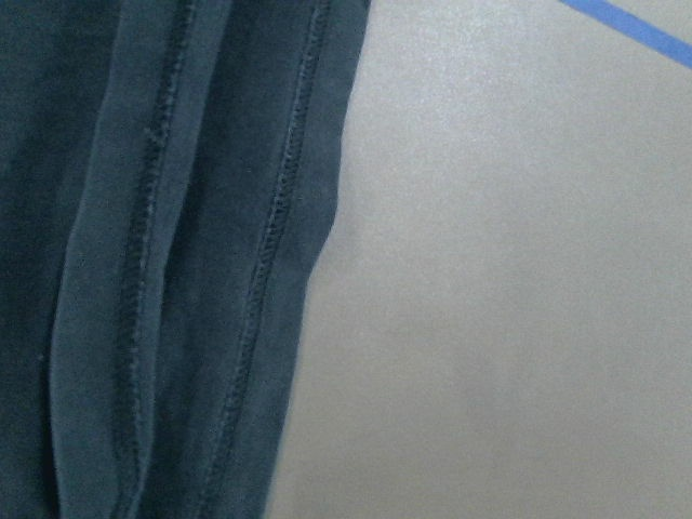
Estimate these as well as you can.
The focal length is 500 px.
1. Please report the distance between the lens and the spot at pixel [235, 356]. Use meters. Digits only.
0.155
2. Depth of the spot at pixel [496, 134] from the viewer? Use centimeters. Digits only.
19.1
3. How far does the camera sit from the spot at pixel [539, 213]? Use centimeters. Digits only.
19.2
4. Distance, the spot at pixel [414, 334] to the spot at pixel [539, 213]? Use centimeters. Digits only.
6.9
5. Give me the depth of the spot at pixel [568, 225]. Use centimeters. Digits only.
19.5
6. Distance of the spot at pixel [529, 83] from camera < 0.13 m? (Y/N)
N.
